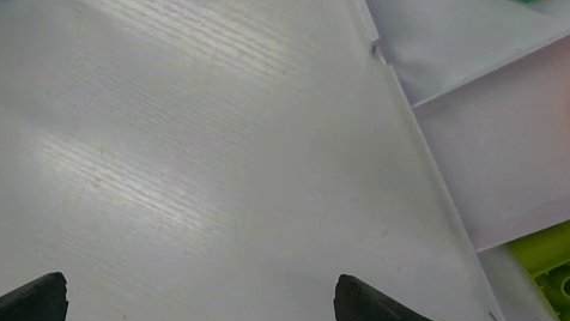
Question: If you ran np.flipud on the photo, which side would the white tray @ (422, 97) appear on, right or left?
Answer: right

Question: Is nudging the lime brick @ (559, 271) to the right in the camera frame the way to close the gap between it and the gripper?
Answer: no

